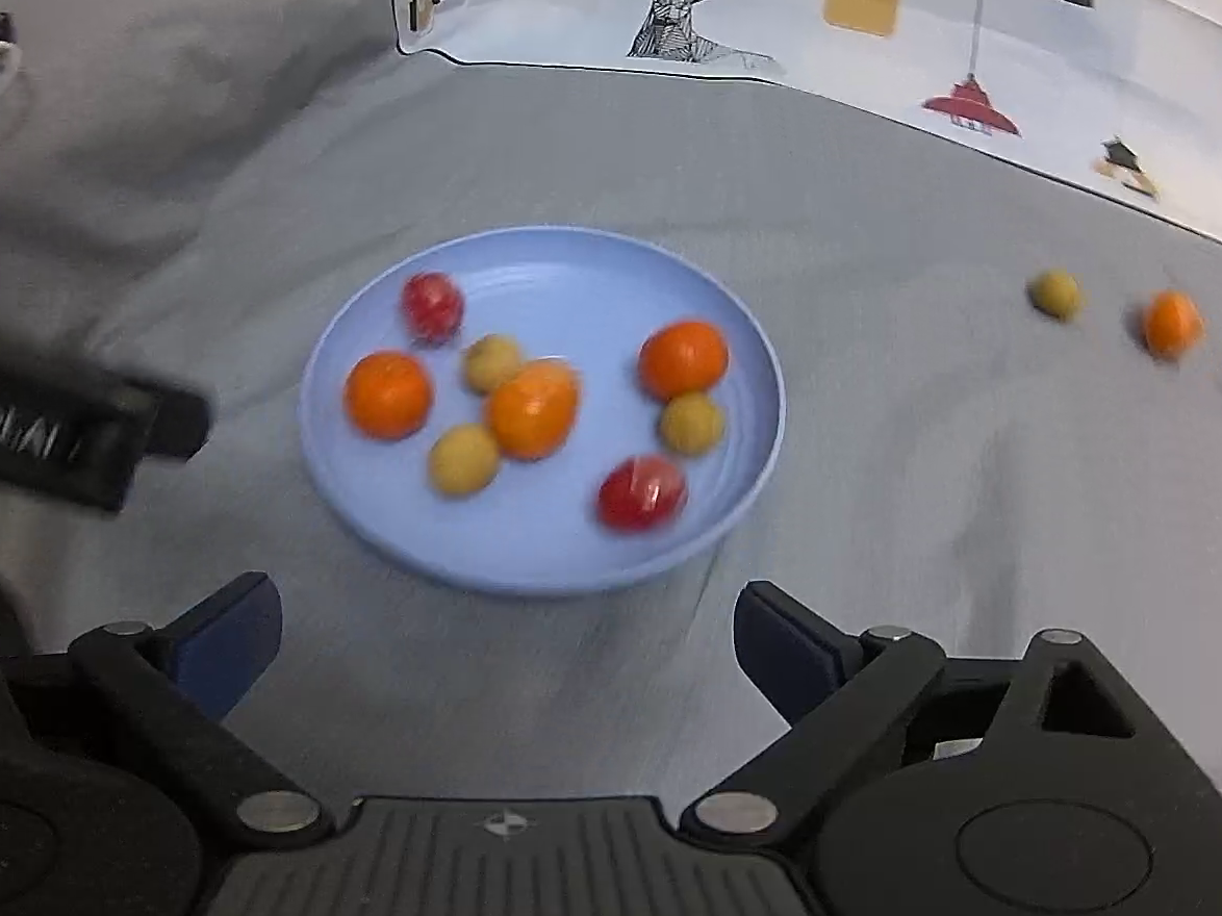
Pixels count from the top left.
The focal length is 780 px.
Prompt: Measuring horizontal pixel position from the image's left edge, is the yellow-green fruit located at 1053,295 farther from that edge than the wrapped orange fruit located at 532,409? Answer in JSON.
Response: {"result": "yes"}

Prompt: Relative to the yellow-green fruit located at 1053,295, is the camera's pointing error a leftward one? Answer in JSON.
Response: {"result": "yes"}

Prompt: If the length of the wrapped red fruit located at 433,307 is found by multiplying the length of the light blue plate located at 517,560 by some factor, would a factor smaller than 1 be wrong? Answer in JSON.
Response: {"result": "no"}

